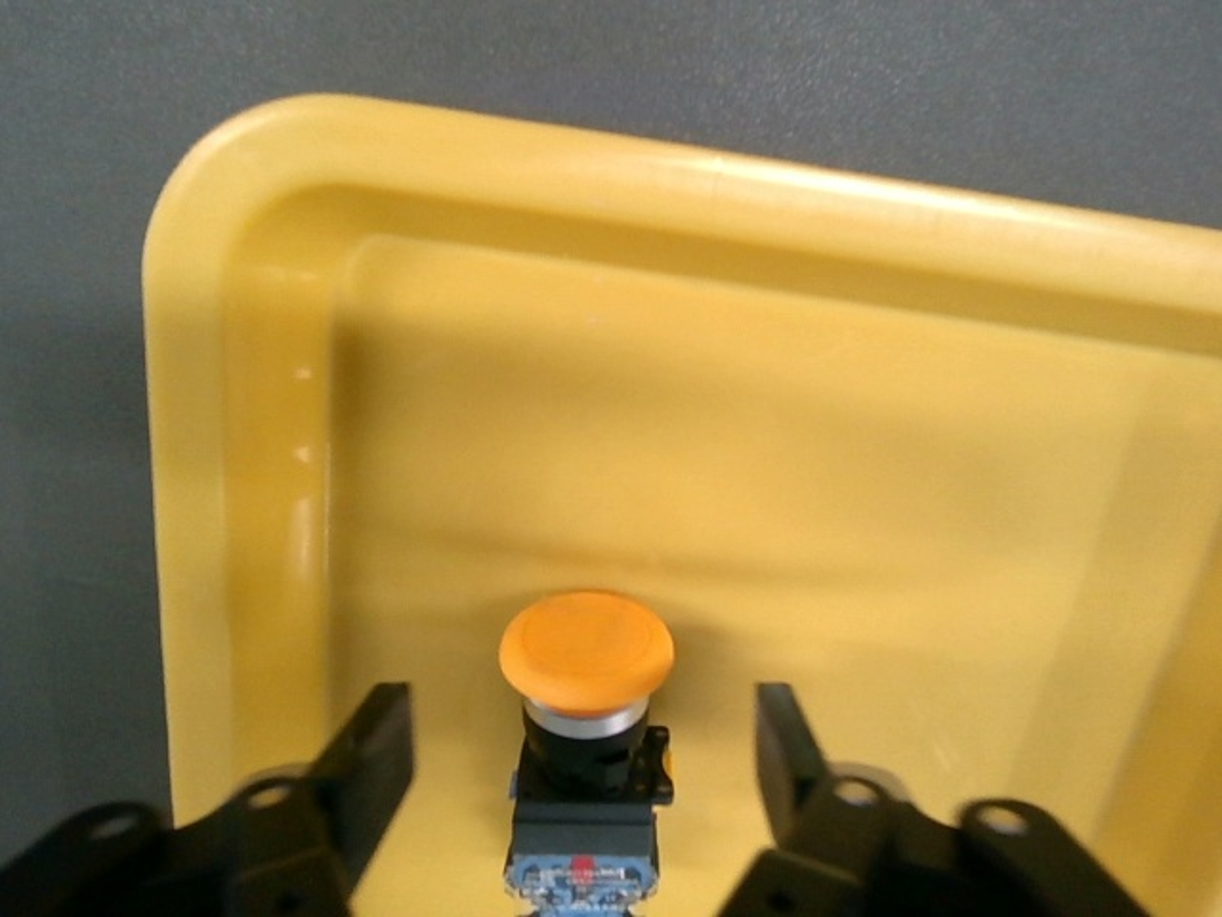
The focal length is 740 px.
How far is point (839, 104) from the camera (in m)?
0.154
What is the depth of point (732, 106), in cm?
15.4
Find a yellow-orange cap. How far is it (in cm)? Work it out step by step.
Pixel: (589, 660)
Opposite edges: (499, 655), (674, 655)
Size in pixels = 674 − 499 = 175 px
Real size ≈ 3.8 cm
Depth = focal length × real size / size in pixels = 740 × 3.8 / 175 = 16.1 cm
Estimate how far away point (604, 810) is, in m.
0.169
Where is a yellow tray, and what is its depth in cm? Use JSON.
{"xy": [251, 384], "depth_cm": 14.3}
